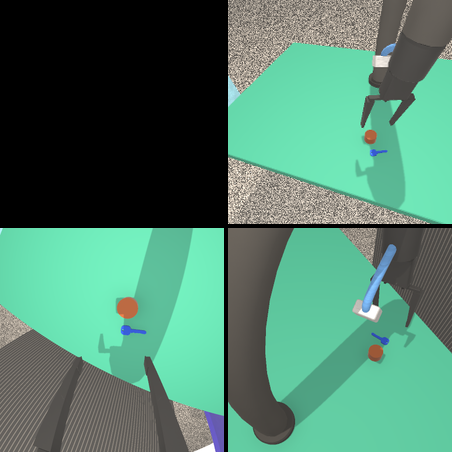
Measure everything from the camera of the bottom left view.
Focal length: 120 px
<question>Out of the surface at (75, 417) and the key at (129, 330), which one is the farther away?
A. the surface at (75, 417)
B. the key at (129, 330)</question>
<answer>A.</answer>
<question>Out of the surface at (56, 294) and the surface at (85, 248), which one is the farther away?
A. the surface at (85, 248)
B. the surface at (56, 294)</question>
<answer>B.</answer>
<question>Out of the surface at (80, 294) and the cylinder at (127, 307), which one is the farther away?
A. the cylinder at (127, 307)
B. the surface at (80, 294)</question>
<answer>B.</answer>
<question>Out of the surface at (51, 232) and the surface at (221, 272), which one is the farther away?
A. the surface at (221, 272)
B. the surface at (51, 232)</question>
<answer>B.</answer>
<question>dist the cylinder at (127, 307) to the surface at (221, 272)?
A. 36.6 centimetres
B. 21.1 centimetres</question>
<answer>B.</answer>
<question>Could you estimate how far the surface at (65, 285) is from the camera?
A. 22.7 centimetres
B. 15.6 centimetres</question>
<answer>A.</answer>
<question>What's the straight distance from the surface at (51, 232) over to the key at (129, 330)?
A. 29.3 centimetres
B. 55.3 centimetres</question>
<answer>A.</answer>
